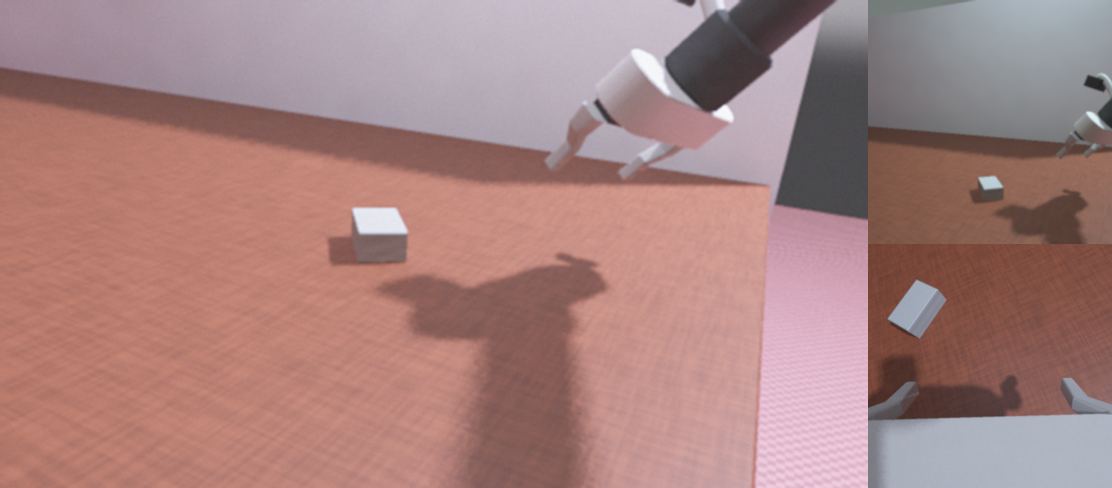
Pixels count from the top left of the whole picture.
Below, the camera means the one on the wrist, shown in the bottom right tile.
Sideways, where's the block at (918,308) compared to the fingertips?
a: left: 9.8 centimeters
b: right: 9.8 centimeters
a
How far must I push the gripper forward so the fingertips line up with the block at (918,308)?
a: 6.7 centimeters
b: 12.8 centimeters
b
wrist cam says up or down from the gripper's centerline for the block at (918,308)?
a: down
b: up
b
